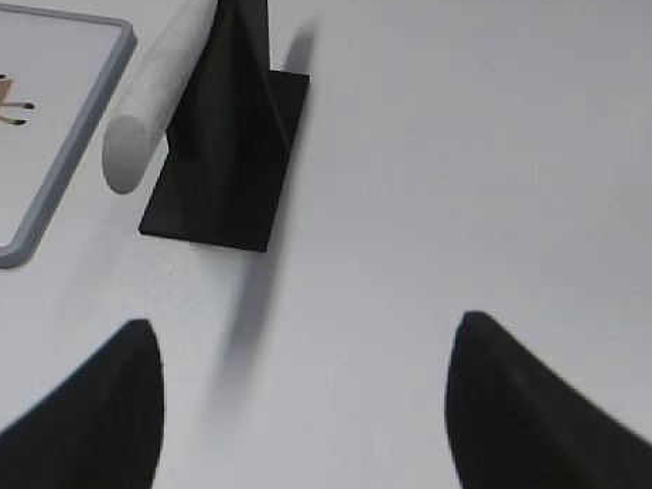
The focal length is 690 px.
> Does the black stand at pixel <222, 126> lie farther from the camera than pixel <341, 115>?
No
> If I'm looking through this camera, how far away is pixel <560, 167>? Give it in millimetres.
457 mm
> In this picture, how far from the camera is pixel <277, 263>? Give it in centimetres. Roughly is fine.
41 cm
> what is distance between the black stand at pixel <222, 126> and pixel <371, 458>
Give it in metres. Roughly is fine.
0.19 m
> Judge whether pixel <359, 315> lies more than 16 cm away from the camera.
Yes
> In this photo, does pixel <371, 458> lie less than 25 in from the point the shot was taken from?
Yes
